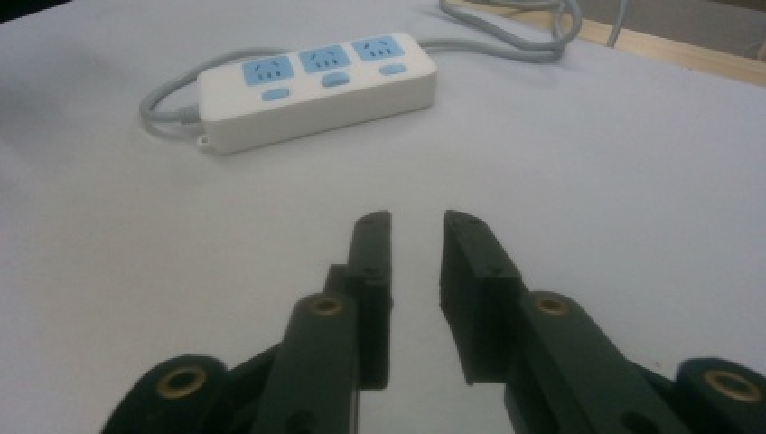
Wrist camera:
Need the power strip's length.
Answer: 6.4 inches
